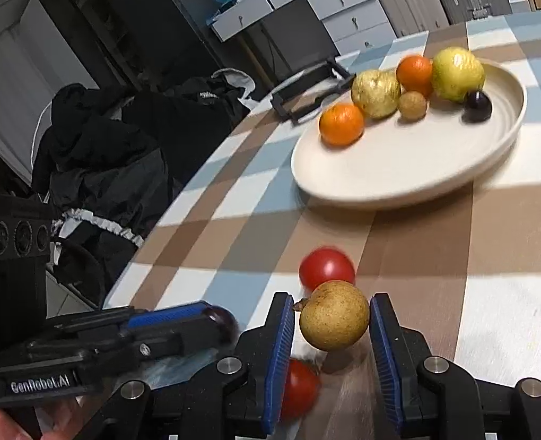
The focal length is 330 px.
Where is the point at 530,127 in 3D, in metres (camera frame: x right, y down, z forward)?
(0.183, -0.070, 0.173)

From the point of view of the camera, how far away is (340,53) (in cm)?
170.3

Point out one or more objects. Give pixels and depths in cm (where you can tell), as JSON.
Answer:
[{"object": "cream plate", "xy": [400, 182]}, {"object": "small brown round fruit", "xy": [334, 322], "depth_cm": 11.1}, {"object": "chair", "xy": [103, 155], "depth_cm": 72.1}]

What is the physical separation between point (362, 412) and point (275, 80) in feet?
8.089

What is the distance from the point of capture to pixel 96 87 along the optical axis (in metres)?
2.666

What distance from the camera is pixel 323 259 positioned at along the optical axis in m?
0.172

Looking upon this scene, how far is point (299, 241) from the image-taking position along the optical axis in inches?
9.39

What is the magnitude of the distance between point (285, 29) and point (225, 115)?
1.675 meters

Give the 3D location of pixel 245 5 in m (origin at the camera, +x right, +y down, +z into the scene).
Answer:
(-0.207, -1.267, 1.641)

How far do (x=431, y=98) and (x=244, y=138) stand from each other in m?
0.302

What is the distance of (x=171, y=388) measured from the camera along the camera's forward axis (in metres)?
0.076

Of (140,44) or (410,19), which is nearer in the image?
(410,19)

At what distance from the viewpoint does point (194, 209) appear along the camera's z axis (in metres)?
0.408

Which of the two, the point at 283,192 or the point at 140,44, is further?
the point at 140,44

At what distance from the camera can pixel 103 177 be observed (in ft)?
2.370

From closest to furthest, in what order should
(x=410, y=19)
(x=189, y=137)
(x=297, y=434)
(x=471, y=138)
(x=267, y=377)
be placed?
(x=267, y=377) < (x=297, y=434) < (x=471, y=138) < (x=189, y=137) < (x=410, y=19)

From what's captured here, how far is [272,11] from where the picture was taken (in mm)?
1628

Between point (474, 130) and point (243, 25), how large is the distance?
1.928 meters
